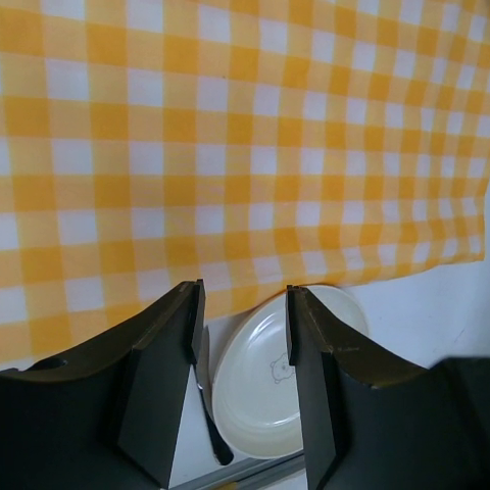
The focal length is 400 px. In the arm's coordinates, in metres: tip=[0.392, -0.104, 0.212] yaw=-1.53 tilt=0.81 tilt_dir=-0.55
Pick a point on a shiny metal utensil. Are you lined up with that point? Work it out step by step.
Shiny metal utensil: pixel (223, 453)
Going straight down, the gripper lands at: (129, 220)
Offset right in the picture ≈ 0.083 m
Offset up in the picture ≈ -0.262 m
Picture right, in the arm's axes = (cos(yaw), sin(yaw)) = (cos(-1.53), sin(-1.53)) = (0.041, -0.999)
Picture up, in the arm's axes = (-sin(yaw), cos(yaw)) = (0.999, 0.041)
Move = offset right × picture right + offset up × picture up = 0.083 × (0.041, -0.999) + (-0.262) × (0.999, 0.041) = (-0.258, -0.094) m
New position = tip + move = (0.392, -0.104) + (-0.258, -0.094) = (0.134, -0.198) m
Length of the move = √((-0.258)² + (-0.094)²) = 0.275 m
Lined up (within 0.02 m)? 0.275 ≥ 0.02, so no
